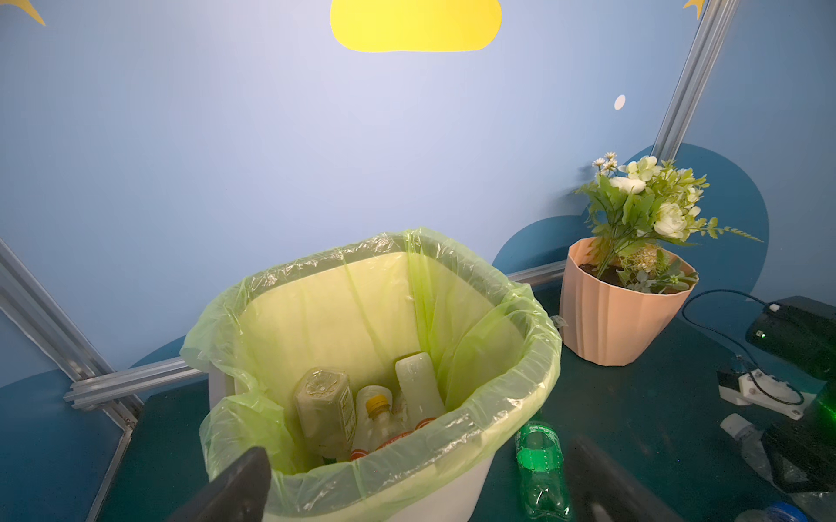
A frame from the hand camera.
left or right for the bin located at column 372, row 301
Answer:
Easy: left.
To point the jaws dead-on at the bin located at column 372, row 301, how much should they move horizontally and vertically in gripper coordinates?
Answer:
It's 0.046 meters to the left and 0.098 meters down in the gripper's frame.
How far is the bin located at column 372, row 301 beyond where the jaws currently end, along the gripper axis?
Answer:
About 0.268 meters.
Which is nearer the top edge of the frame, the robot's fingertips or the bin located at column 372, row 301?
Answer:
The bin located at column 372, row 301 is closer to the top edge than the robot's fingertips.
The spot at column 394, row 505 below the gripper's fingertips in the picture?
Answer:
Yes.
